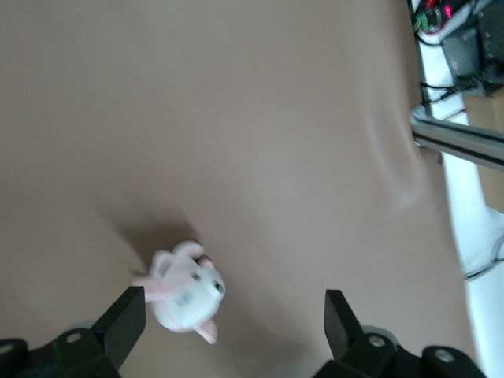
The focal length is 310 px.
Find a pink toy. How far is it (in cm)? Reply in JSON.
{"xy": [184, 287], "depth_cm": 48.0}
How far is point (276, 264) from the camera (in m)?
0.64
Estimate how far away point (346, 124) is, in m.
0.54
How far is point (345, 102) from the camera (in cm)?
52.3
